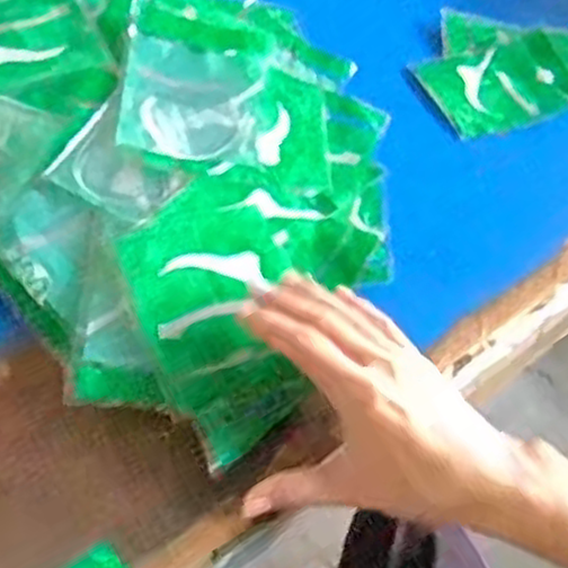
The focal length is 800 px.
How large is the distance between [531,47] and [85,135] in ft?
1.391

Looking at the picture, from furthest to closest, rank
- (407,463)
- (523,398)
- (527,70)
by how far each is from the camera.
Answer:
(523,398) → (527,70) → (407,463)

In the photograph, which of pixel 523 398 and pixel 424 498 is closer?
pixel 424 498

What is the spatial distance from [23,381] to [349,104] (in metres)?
0.317

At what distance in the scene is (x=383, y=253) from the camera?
1.802 ft

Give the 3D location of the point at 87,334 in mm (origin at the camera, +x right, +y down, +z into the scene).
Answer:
(-117, 30, 478)

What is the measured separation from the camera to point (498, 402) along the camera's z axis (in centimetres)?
133.6

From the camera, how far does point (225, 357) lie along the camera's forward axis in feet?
1.545

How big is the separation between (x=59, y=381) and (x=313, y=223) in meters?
0.197

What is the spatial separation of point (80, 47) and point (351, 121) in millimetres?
209

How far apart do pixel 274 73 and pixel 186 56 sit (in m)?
0.067

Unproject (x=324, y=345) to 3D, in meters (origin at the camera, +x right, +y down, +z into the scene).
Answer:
(0.021, 0.032, 0.419)

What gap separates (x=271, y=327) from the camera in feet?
1.395

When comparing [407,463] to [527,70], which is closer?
[407,463]

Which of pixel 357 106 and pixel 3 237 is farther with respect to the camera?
pixel 357 106

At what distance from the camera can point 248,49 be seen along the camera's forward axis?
0.618 m

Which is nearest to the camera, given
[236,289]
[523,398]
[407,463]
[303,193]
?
[407,463]

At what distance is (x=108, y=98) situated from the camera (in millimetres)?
560

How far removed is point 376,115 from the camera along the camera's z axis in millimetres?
614

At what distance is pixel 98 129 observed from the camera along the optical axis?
547mm

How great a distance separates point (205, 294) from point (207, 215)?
0.064 meters

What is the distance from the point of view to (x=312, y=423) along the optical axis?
0.452 m

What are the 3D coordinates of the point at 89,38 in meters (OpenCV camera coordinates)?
(-0.145, -0.183, 0.592)
